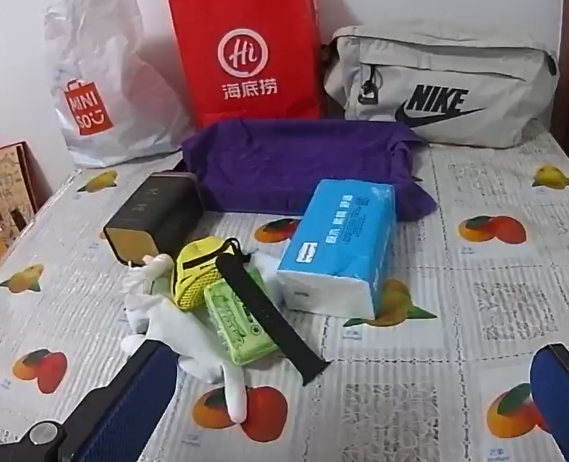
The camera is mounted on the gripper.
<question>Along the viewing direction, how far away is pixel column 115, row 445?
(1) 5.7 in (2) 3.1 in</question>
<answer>(2)</answer>
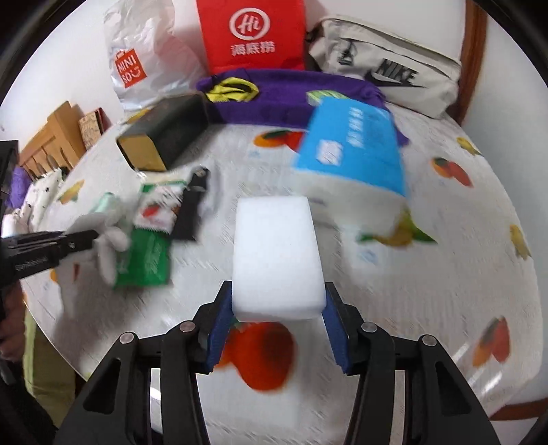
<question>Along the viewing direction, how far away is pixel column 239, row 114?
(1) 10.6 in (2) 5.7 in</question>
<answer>(1)</answer>
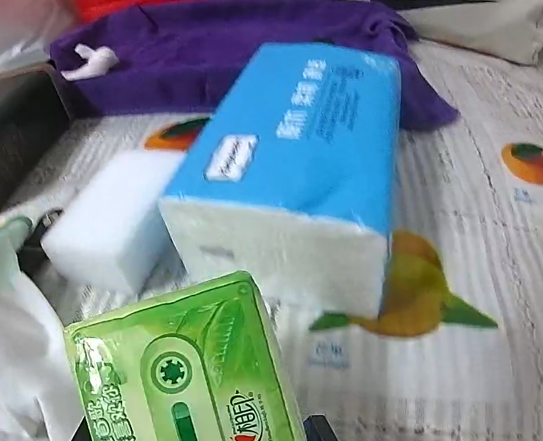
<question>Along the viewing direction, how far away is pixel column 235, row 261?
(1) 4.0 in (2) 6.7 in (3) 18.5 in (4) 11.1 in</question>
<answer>(2)</answer>
